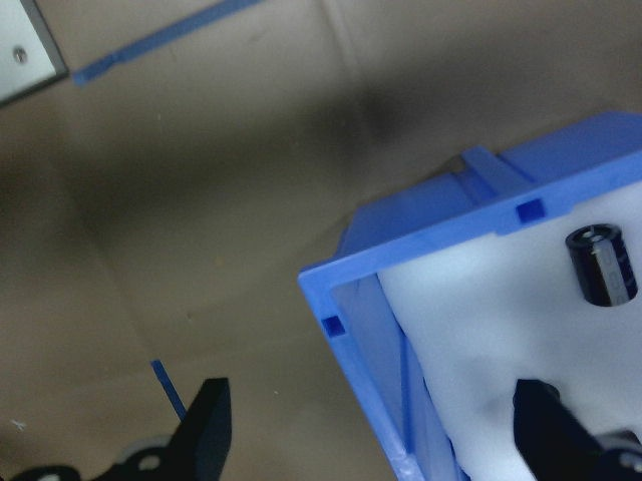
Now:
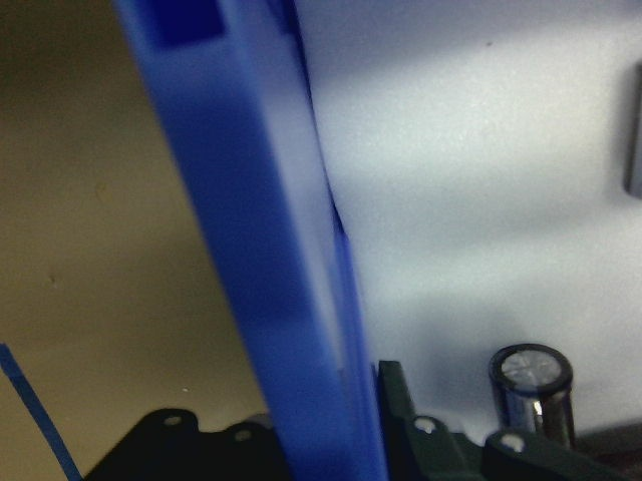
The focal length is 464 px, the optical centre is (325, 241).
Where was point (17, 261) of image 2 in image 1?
[167, 305]
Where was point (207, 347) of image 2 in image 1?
[289, 362]
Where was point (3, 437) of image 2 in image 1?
[158, 425]
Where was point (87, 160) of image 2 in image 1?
[208, 240]
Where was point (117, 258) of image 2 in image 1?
[228, 301]
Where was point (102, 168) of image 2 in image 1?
[217, 245]
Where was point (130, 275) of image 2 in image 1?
[236, 312]
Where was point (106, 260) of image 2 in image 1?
[221, 303]
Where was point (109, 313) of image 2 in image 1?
[224, 338]
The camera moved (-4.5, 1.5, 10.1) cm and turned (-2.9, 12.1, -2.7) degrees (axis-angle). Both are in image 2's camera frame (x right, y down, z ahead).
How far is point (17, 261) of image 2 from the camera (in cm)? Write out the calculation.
Same point in image 1: (167, 305)
Lens distortion: small
Corrected for the turn = (167, 305) rotated by (2.9, -12.1, 2.7) degrees = (46, 276)
Disparity in x = 46 - 17 = 29 px
Pixels from centre = 46 - 325 = -279 px
Depth = (focal length · move right - pixels from centre · move ahead) / disparity = (464 · (-4.5) - (-279) · 10.1) / 29 = (-2088 - (-2817.9)) / 29 = 729.9 / 29 = 25.2 cm
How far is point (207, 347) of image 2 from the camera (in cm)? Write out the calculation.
Same point in image 1: (289, 362)
Lens distortion: small
Corrected for the turn = (289, 362) rotated by (2.9, -12.1, 2.7) degrees = (183, 337)
Disparity in x = 183 - 207 = -24 px
Pixels from centre = 183 - 325 = -142 px
Depth = (focal length · move right - pixels from centre · move ahead) / disparity = (464 · (-4.5) - (-142) · 10.1) / (-24) = (-2088 - (-1434.2)) / (-24) = -653.8 / (-24) = 27.2 cm
